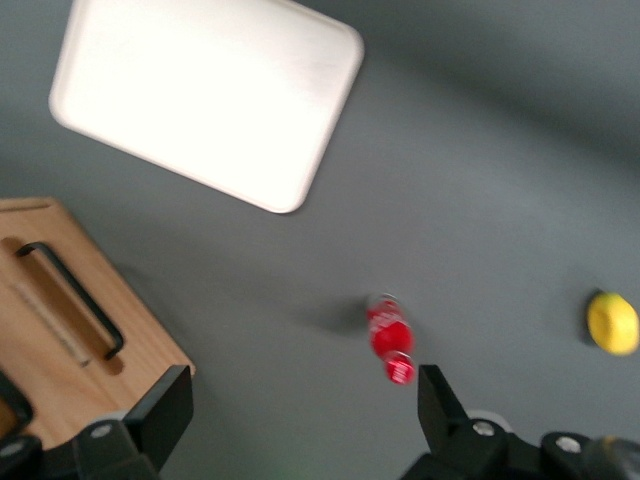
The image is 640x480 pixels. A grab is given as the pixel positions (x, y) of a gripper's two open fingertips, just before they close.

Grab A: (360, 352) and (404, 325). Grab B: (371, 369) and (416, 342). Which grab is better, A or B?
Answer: B

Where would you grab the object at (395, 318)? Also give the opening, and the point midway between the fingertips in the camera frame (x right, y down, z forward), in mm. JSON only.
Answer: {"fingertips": [[362, 354], [427, 355]], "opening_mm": 71, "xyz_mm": [78, 127, 425]}

